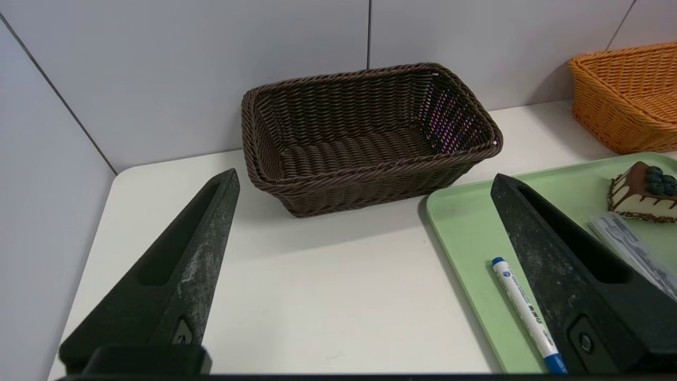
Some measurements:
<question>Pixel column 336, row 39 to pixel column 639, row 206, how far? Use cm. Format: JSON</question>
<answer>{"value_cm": 43.0}</answer>
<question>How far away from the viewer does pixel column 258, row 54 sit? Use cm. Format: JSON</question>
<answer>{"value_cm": 44.3}</answer>
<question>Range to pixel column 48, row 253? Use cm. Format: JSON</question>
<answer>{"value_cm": 36.3}</answer>
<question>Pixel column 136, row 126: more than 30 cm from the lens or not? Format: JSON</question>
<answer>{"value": true}</answer>
